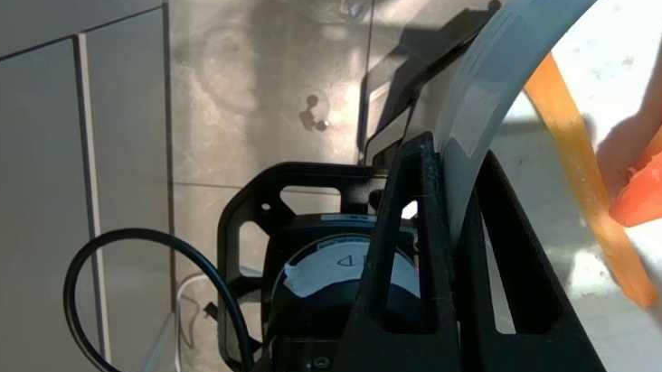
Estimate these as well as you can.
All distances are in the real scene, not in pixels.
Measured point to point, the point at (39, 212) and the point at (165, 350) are 58.3 centimeters apart.
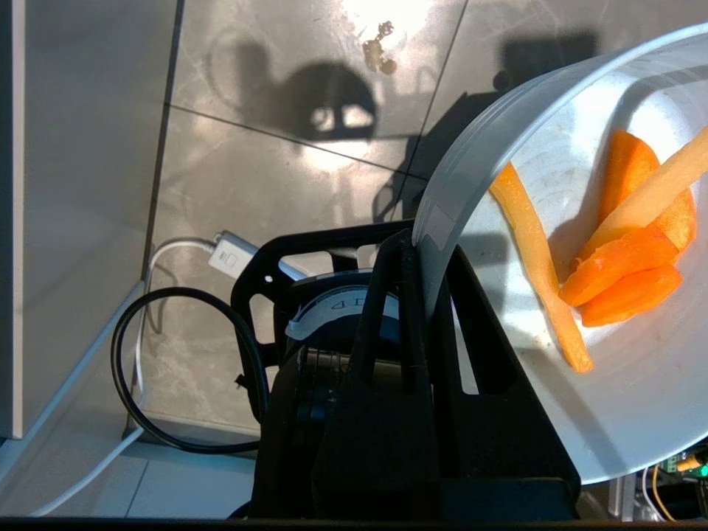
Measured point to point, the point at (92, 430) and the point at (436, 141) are 60.6 centimeters apart.
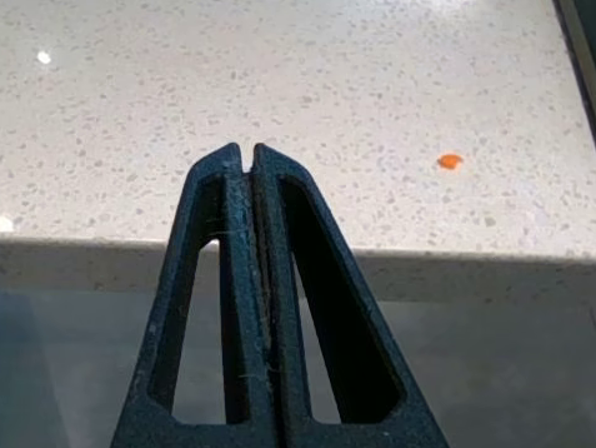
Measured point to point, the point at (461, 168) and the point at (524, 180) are 2.7 centimeters apart.
